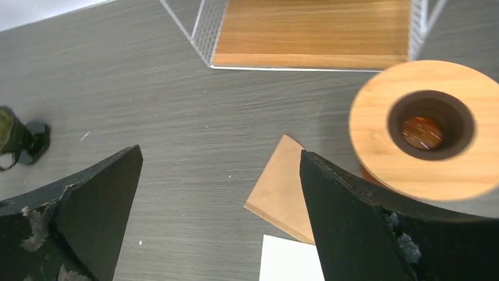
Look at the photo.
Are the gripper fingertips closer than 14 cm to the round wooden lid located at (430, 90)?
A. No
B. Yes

A. No

